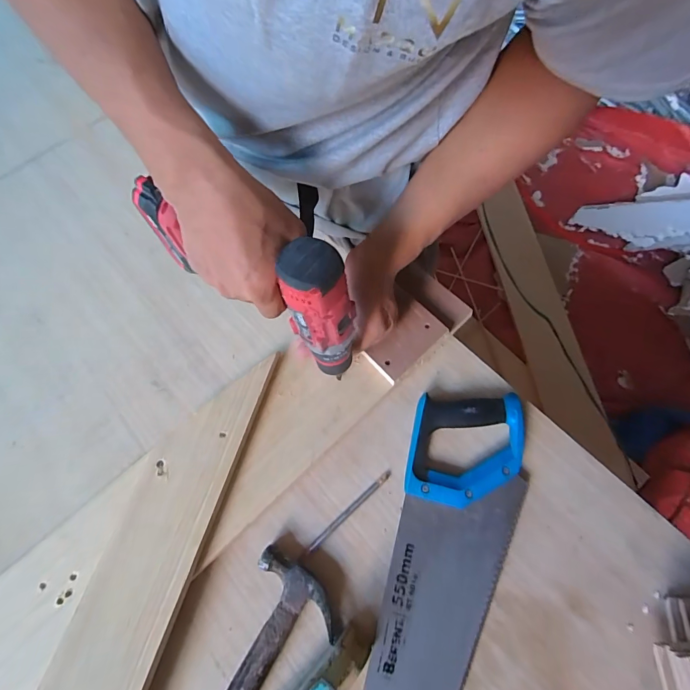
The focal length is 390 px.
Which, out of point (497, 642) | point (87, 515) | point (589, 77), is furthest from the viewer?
point (87, 515)

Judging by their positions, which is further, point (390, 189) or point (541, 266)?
point (541, 266)

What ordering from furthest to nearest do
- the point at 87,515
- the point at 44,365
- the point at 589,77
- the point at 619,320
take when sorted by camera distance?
the point at 619,320 > the point at 44,365 > the point at 87,515 > the point at 589,77

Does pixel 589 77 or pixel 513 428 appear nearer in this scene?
pixel 589 77

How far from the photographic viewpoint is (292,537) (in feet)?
1.469

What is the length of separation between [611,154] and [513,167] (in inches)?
68.51

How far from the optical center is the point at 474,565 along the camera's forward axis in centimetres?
42.2

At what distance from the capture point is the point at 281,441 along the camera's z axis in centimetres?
47.7

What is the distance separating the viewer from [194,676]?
0.401 meters

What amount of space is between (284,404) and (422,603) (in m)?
0.266

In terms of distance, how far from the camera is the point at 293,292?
30.1cm

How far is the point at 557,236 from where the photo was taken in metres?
1.518

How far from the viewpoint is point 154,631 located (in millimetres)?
386

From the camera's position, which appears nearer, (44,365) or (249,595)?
(249,595)

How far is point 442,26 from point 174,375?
1.607 ft

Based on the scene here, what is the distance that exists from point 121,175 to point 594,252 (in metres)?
1.555

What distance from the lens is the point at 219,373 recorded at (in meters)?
0.532

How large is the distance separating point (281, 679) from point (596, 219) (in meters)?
1.726

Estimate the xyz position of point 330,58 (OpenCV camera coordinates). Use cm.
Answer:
(-0.8, -16.0, 21.7)

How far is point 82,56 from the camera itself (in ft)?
0.856

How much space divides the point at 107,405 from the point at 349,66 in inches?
19.92

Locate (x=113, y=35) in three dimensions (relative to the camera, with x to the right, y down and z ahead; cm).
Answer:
(-15.2, -20.3, 25.4)

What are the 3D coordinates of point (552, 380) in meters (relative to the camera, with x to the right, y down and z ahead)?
(0.653, 0.111, 1.225)
